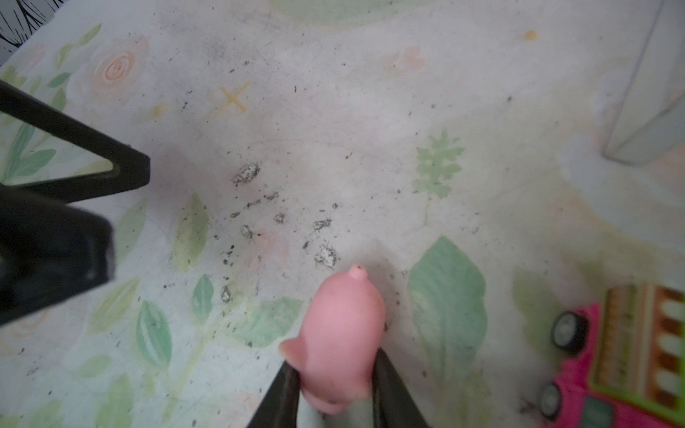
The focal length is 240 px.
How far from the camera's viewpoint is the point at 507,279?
0.10m

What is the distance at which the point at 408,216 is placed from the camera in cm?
11.3

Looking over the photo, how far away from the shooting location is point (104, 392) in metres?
0.12

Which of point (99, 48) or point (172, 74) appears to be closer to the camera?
point (172, 74)

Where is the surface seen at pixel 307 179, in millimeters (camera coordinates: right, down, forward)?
(-16, -24, 132)

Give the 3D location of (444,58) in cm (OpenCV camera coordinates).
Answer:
(6.0, -8.7, 13.4)

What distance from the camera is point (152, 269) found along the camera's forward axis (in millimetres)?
140

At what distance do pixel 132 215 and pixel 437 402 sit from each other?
19.5cm

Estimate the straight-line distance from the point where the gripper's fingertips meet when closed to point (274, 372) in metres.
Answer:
0.03

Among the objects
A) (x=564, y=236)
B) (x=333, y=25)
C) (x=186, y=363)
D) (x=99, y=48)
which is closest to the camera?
(x=564, y=236)

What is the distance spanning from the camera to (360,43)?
0.497ft

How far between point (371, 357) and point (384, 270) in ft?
0.12

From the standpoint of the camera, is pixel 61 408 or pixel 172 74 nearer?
pixel 61 408

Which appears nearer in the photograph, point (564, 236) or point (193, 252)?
point (564, 236)

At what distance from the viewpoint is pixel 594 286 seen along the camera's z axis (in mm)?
90

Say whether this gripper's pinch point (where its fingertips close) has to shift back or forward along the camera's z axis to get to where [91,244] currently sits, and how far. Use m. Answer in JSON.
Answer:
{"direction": "back", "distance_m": 0.045}

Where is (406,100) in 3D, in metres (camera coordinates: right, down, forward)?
(0.038, -0.065, 0.132)

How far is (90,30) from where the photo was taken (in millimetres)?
241

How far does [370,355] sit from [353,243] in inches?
1.87

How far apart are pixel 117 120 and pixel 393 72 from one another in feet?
0.69

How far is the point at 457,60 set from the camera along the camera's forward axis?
13.1 centimetres

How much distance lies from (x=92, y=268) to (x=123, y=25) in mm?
298

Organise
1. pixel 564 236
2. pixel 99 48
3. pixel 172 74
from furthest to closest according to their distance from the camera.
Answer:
pixel 99 48, pixel 172 74, pixel 564 236

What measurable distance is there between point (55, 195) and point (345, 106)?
14.9 cm

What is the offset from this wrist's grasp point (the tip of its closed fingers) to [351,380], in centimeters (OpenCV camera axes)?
(0.6, -0.3, -1.6)

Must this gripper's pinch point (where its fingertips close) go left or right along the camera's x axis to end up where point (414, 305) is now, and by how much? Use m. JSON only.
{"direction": "right", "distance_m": 0.034}

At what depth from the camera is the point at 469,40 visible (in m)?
0.13
